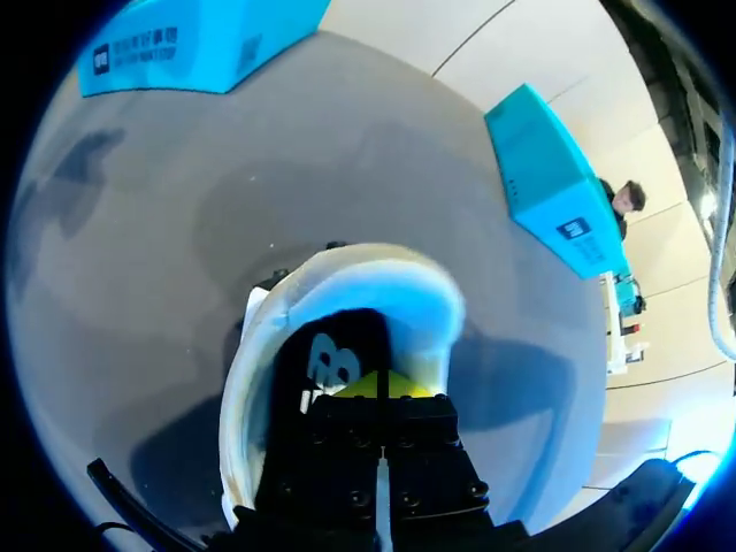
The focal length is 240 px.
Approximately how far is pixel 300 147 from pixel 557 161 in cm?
32.9

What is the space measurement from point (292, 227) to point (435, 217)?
14.3 cm

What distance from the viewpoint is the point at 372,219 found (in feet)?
0.664

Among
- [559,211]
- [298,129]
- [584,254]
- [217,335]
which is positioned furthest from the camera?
[584,254]

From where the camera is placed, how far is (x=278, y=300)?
0.065 metres

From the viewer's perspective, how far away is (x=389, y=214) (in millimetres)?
212

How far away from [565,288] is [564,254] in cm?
6.6

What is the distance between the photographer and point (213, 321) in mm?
126

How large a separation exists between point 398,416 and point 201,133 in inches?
10.13

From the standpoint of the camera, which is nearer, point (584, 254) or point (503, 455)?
point (503, 455)

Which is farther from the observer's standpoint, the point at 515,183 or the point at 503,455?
the point at 515,183

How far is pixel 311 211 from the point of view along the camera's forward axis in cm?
17.7

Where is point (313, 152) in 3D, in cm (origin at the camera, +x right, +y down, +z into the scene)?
(-6.4, -11.9, 19.1)

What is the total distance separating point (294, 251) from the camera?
0.164 metres

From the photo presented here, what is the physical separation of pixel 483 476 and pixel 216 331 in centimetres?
29.7

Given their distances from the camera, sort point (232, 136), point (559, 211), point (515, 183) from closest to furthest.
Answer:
point (232, 136)
point (559, 211)
point (515, 183)

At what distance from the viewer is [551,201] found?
10.41 inches

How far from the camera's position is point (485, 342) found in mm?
232

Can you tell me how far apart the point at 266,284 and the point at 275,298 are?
0.309 ft

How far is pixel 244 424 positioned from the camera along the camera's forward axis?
6.5cm

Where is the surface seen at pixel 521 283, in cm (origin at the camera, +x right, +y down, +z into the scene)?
(18.7, 0.1, 29.3)

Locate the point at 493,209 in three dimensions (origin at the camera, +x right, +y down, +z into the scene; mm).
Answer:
(154, -102, 304)

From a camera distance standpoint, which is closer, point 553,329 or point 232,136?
point 232,136
